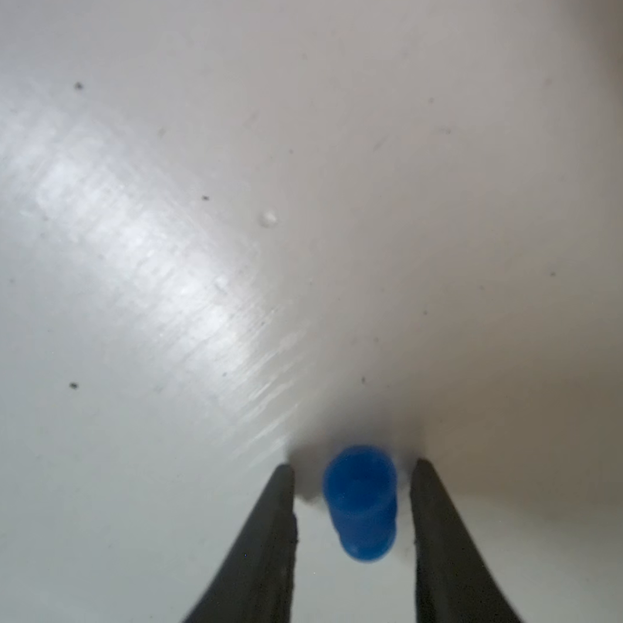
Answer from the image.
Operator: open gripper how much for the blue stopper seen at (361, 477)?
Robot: approximately 1.6 cm
